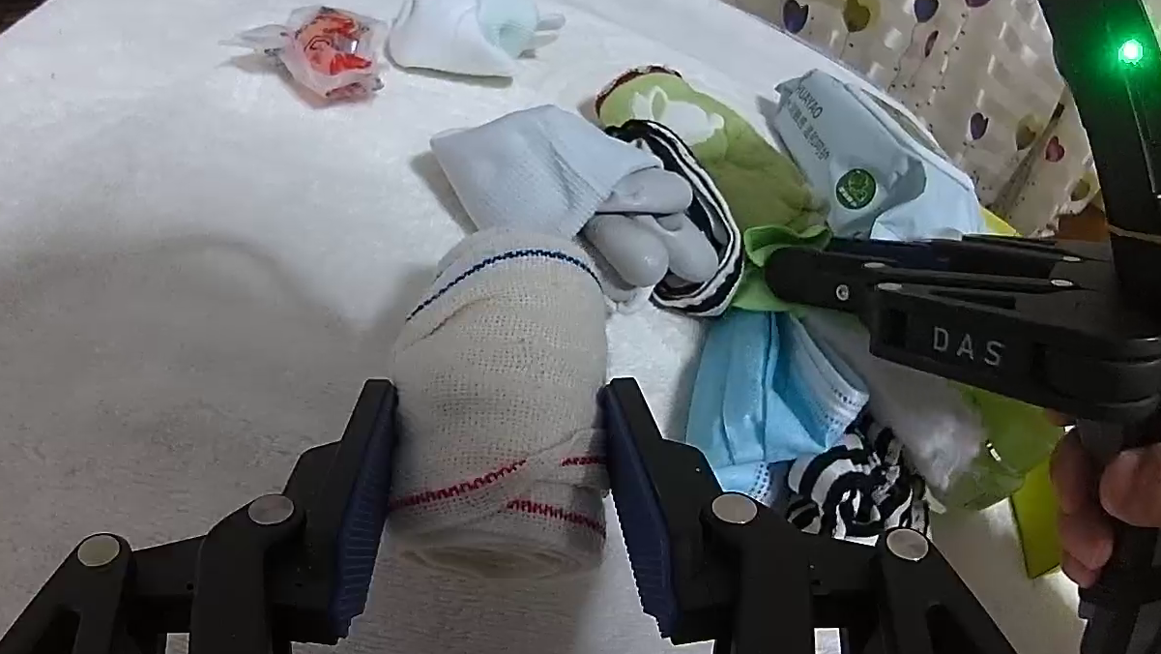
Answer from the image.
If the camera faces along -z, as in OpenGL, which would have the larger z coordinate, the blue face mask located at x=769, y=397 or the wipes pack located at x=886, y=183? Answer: The blue face mask
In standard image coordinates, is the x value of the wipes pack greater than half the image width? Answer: Yes
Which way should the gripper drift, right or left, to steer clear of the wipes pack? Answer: Left
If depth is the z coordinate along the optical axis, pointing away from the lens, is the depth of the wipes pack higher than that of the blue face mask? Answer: Yes
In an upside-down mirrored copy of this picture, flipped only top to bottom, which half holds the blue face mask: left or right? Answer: Right
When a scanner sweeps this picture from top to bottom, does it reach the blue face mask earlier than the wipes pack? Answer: No
